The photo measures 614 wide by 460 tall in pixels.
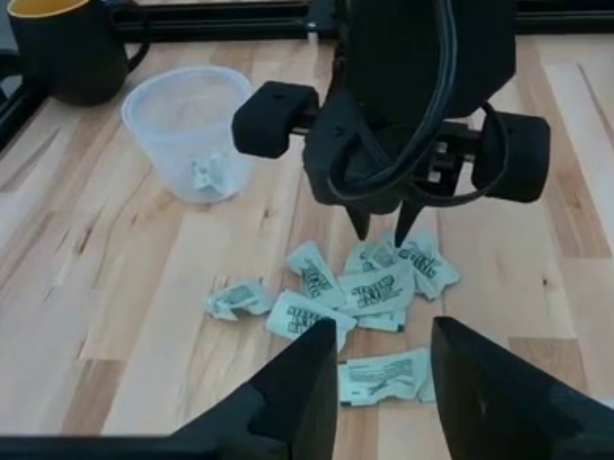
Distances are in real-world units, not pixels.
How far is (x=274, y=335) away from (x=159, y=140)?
17.5 cm

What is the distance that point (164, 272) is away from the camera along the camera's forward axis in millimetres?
413

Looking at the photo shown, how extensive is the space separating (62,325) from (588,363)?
1.223 ft

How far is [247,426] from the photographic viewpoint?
6.0cm

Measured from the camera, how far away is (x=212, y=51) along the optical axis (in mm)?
673

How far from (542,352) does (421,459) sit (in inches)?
4.42

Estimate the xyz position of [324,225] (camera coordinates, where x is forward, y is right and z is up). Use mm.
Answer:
(433, 16, 4)

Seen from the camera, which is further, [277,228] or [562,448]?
[277,228]

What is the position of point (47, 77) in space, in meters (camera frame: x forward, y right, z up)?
(0.567, -0.275, 0.162)

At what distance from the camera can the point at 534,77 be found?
0.566 meters

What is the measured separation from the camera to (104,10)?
56.7 centimetres

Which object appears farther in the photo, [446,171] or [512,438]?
[446,171]

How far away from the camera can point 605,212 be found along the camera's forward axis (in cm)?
41.1

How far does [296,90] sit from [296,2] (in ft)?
1.438

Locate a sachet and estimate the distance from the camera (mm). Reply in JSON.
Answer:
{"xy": [209, 173], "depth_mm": 438}

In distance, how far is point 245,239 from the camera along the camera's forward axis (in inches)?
16.92

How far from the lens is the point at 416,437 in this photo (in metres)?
0.297

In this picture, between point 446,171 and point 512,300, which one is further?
point 512,300
